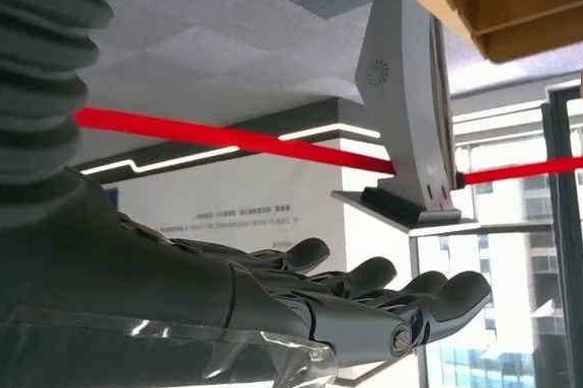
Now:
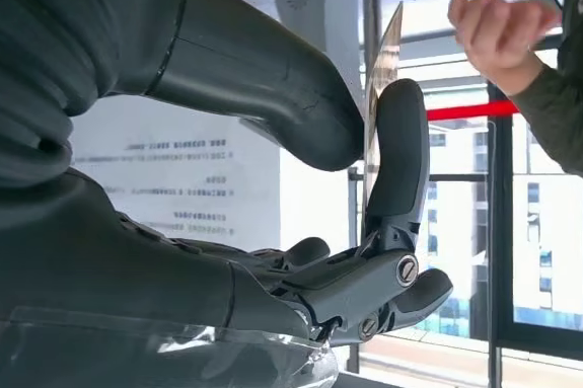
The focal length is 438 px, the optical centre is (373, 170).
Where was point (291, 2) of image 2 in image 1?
[370, 80]
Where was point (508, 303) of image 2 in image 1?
out of view
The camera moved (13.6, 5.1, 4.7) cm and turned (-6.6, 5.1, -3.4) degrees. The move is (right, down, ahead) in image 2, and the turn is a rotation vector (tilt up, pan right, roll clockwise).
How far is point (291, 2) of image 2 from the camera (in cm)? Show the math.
Same point in image 1: (370, 80)
Lens distortion: small
With the camera's turn undone = (370, 80) rotated by (6.6, -5.1, 3.4) degrees = (337, 24)
Shift in x = 337 - 291 = 46 px
Pixels from centre = 337 - 373 = -36 px
Depth = (focal length * move right - pixels from centre * move ahead) / shift = (438 * 13.6 - (-36) * 4.7) / 46 = (5956.8 - (-169.2)) / 46 = 6126 / 46 = 133.2 cm
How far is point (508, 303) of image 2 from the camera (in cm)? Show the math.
Same point in image 1: out of view, so can't triangulate
Depth by eye ~ 300.4 cm
